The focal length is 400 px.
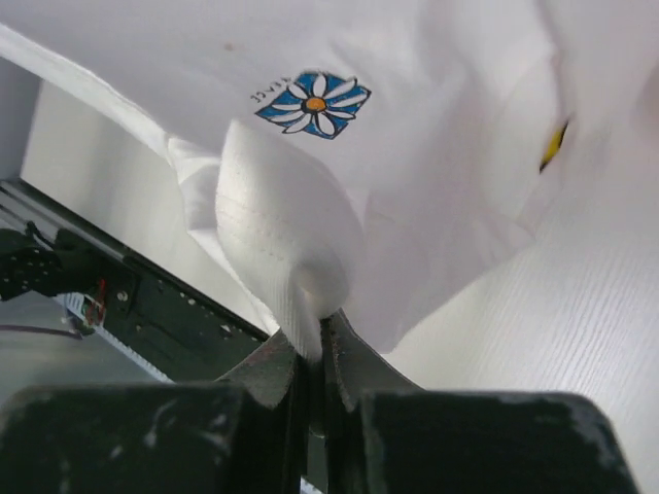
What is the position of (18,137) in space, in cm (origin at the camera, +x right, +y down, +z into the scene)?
(-56.4, -20.5, 72.1)

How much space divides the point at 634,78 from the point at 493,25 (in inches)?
4.87

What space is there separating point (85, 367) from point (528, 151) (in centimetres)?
67.0

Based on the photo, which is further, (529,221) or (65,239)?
(65,239)

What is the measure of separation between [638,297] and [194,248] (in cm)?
47.5

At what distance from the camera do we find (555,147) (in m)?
0.343

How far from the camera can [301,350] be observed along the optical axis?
93 mm

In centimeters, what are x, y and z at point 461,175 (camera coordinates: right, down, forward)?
(11.7, -6.6, 35.5)

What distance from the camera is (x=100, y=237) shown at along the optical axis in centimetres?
60.7

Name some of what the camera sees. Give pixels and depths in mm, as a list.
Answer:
- white shirt [289, 237]: 92 mm

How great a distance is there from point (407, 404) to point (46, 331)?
31.39 inches

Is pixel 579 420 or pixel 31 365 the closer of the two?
pixel 579 420

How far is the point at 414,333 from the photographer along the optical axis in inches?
15.81

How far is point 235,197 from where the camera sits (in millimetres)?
87

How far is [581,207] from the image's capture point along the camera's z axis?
13.35 inches

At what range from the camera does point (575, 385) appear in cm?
34.2

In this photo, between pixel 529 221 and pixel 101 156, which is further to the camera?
pixel 101 156

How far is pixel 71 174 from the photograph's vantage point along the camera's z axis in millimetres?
643
